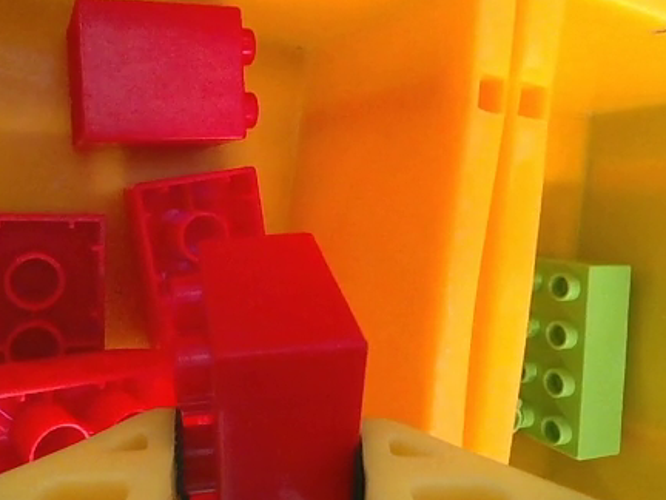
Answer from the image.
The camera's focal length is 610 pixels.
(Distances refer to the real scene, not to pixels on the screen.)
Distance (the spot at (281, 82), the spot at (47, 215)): 3 in
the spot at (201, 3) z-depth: 6 in
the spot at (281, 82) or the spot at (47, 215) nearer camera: The spot at (47, 215)
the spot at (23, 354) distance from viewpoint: 5 in
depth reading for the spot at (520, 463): 9 in
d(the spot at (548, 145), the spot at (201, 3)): 6 in
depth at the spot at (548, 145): 9 in
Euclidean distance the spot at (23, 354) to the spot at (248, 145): 3 in
